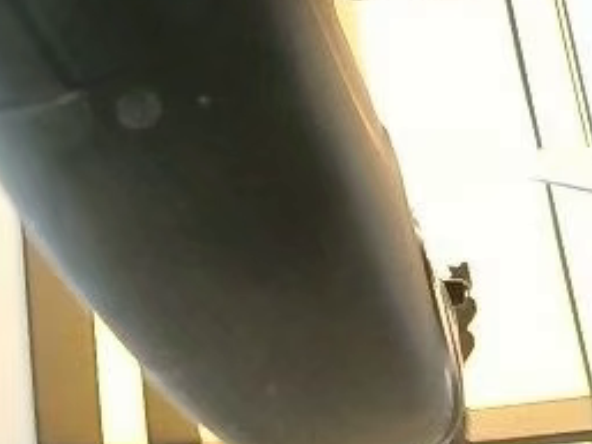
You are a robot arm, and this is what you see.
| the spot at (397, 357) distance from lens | 82 millimeters |
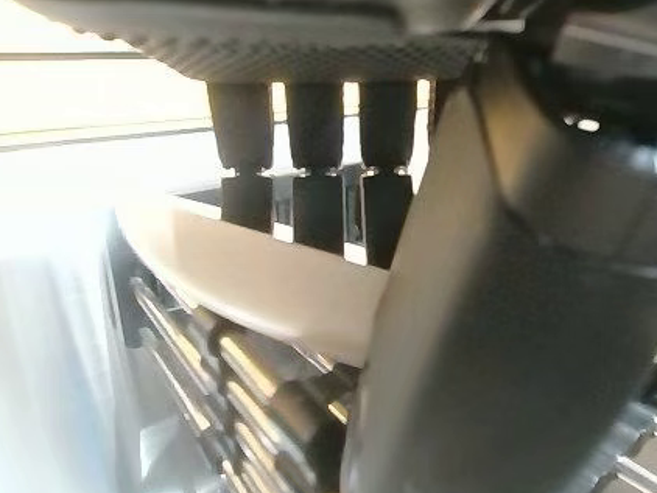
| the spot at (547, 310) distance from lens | 54 millimeters |
